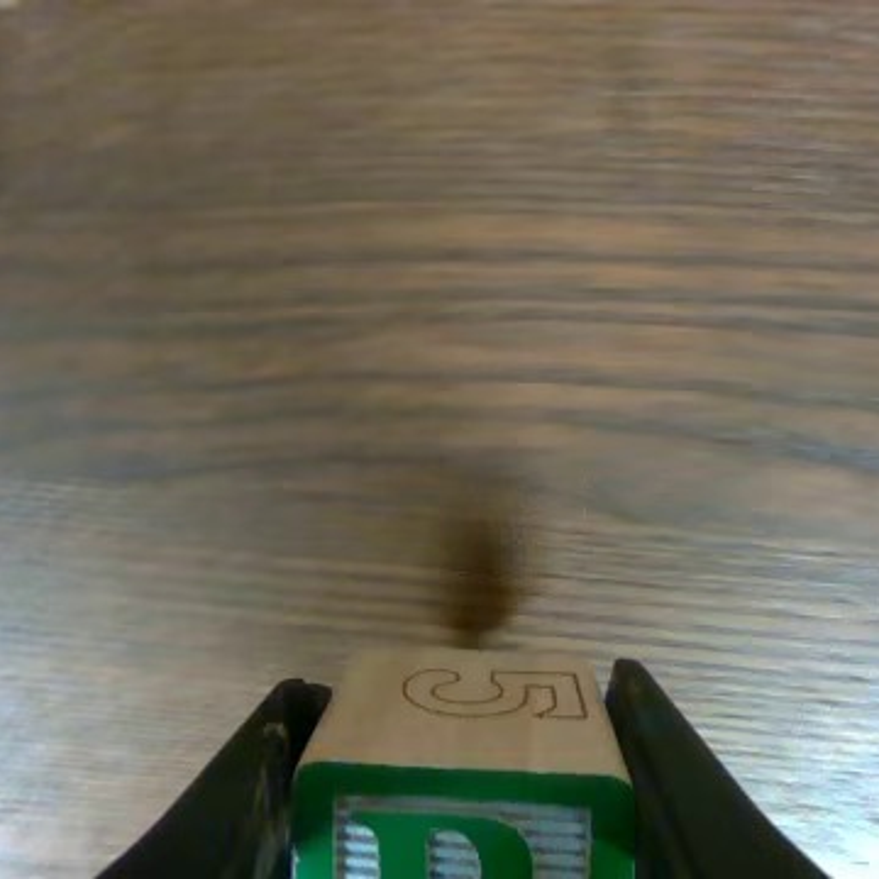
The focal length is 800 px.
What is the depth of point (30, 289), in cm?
11.5
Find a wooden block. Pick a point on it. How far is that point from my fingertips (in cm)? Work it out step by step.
Where the fingertips would meet: at (433, 721), depth ≈ 9.5 cm
Wooden block: at (465, 780), depth ≈ 6.8 cm
Ahead = object depth - fingertip depth = 6.8 - 9.5 = -2.7 cm
Right of the fingertips ≈ 0.3 cm
Down from the fingertips ≈ -0.4 cm
Straight-line distance = √(ahead² + right² + down²) = √((-2.7)² + 0.3² + (-0.4)²) = 2.7 cm
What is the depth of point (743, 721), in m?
0.117
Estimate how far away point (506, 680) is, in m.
0.088
